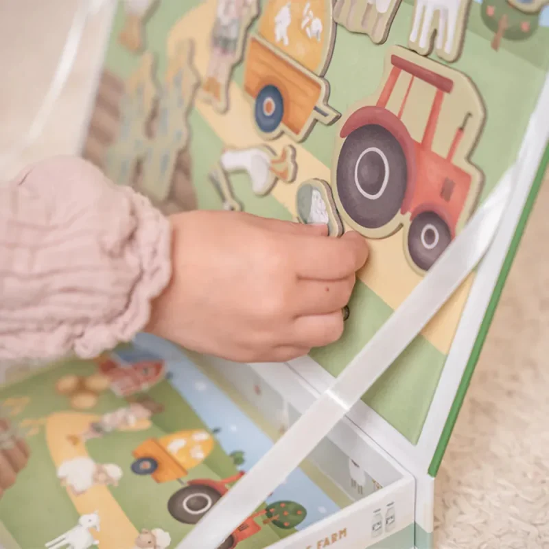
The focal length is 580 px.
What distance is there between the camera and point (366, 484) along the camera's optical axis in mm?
357

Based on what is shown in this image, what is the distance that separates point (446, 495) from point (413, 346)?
134mm

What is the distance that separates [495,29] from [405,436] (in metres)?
0.21

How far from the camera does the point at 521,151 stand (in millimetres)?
252

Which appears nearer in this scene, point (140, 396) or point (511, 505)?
point (511, 505)

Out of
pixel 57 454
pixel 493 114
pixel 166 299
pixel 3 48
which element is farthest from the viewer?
pixel 3 48

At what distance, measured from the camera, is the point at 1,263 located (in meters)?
0.27

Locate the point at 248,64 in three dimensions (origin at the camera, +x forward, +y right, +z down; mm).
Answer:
(393, -18, -143)

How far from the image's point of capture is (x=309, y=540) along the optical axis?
293 millimetres

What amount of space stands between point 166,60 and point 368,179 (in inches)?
9.6

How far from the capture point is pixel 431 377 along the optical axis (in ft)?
1.00

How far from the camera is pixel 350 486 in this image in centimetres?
37

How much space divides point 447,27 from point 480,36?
18mm

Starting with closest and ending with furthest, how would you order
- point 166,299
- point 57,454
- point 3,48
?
1. point 166,299
2. point 57,454
3. point 3,48

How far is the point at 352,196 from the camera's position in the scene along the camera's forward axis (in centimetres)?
33

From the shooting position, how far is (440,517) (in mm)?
370

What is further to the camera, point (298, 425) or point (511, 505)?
point (511, 505)

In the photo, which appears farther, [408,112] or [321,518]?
[321,518]

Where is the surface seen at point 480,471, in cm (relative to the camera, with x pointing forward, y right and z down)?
(40, 14, 14)

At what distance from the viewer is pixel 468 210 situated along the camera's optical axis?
0.28 m

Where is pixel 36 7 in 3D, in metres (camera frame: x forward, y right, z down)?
(0.70, -0.29, -0.33)

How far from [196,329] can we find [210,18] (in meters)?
0.24

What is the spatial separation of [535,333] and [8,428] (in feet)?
1.42
